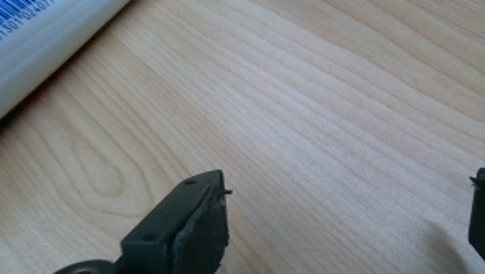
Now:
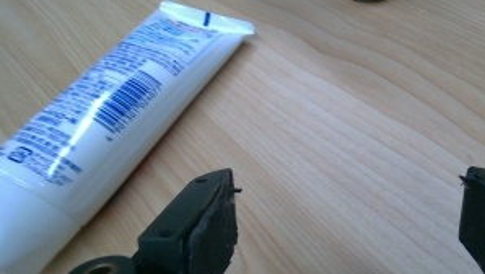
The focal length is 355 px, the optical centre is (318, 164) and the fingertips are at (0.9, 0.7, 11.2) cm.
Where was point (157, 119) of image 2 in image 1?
[52, 36]
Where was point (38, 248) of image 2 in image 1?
out of view
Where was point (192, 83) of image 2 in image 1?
[102, 1]
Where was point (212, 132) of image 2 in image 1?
[125, 60]
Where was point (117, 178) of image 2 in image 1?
out of view
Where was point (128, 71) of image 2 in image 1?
out of view
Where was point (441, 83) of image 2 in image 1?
[388, 7]
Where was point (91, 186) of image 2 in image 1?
out of view
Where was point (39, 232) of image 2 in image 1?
out of view
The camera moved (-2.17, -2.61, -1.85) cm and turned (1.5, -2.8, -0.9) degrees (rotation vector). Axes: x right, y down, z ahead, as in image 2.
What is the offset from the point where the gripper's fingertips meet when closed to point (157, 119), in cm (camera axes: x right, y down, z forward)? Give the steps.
Match in image 1: (52, 36)
Lens distortion: small
With the camera's turn undone = (52, 36) rotated by (-1.5, 2.8, 0.9) degrees = (82, 47)
Parallax in x = 82 - 157 = -75 px
Pixels from centre = 82 - 318 = -236 px
Depth = (focal length · move right - pixels from centre · move ahead) / parallax = (355 · (-2.17) - (-236) · (-1.85)) / (-75) = (-770.35 - 436.6) / (-75) = -1206.95 / (-75) = 16.1 cm
Right of the camera = (x - centre x) · depth / focal length = (157 - 318) · 16.1 / 355 = -7.3 cm
Down from the camera = (y - centre y) · depth / focal length = (119 - 164) · 16.1 / 355 = -2.0 cm
From the fingertips = (right, down, depth) - fingertips = (-7.3, -2.0, 16.1) - (0.9, 0.7, 11.2) = (-8.2, -2.7, 4.9) cm
If I closed now, would that point be between the fingertips? no
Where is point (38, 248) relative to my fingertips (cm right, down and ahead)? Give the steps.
Match in image 1: out of view, so can't triangulate
Estimated depth ≈ 12.6 cm
Right of the camera ≈ -10.1 cm
Down from the camera ≈ 3.0 cm
From the fingertips = (right, down, depth) - fingertips = (-10.1, 3.0, 12.6) - (0.9, 0.7, 11.2) = (-11.0, 2.3, 1.4) cm
If I closed now, would that point be between the fingertips? no
